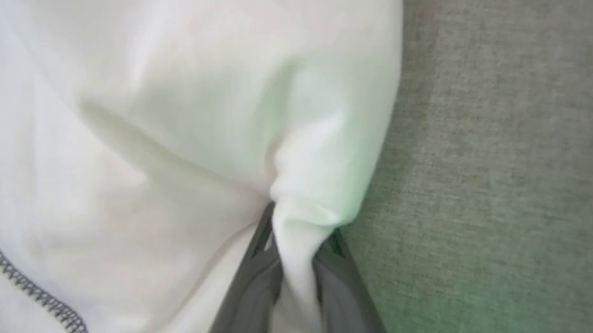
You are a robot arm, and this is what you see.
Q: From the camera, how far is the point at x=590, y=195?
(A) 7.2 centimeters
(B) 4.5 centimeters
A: A
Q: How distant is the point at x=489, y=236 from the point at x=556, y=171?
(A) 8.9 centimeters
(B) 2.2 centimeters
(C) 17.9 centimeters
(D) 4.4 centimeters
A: B
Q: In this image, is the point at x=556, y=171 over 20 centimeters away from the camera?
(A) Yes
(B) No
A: B
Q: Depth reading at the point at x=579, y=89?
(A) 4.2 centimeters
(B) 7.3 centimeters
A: B
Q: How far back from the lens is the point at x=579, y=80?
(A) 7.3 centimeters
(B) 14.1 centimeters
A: A
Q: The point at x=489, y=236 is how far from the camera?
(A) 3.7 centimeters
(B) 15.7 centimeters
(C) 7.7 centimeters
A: C
